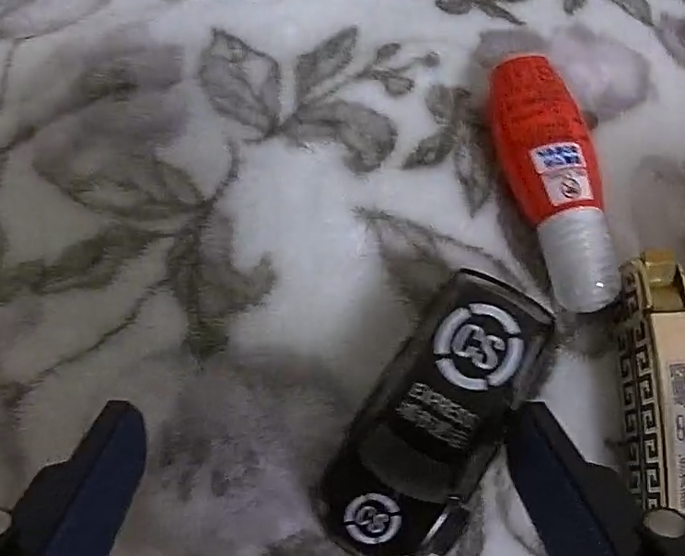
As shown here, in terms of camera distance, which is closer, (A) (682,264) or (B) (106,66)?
(A) (682,264)

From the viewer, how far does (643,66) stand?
0.578 feet

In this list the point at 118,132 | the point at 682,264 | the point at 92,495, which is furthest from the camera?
the point at 118,132

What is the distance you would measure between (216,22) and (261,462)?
0.491 feet

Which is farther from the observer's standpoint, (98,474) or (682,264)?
(682,264)

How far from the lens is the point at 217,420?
13.8cm

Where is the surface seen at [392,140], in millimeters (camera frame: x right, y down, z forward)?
(15, -41, 166)

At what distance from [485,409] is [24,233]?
14.3 cm

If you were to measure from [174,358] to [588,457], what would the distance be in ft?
0.36

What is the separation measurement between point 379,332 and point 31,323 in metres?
0.10

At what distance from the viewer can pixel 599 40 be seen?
0.18 meters

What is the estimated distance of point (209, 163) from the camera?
0.16 m

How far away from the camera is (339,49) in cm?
17.9

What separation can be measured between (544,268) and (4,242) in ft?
0.54

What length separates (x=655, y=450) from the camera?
11.6 centimetres

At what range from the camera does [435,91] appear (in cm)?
17.2

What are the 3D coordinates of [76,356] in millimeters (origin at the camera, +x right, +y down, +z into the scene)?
(-73, 22, 144)

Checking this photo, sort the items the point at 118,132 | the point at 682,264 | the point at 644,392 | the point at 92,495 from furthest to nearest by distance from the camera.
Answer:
the point at 118,132 → the point at 682,264 → the point at 644,392 → the point at 92,495

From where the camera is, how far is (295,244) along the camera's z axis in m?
0.15

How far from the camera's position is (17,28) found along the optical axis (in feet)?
0.64

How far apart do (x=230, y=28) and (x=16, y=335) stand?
12.6 cm

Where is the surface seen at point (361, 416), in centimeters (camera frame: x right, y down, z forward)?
(0.4, 3.1, 12.5)

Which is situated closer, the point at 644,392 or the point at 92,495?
the point at 92,495
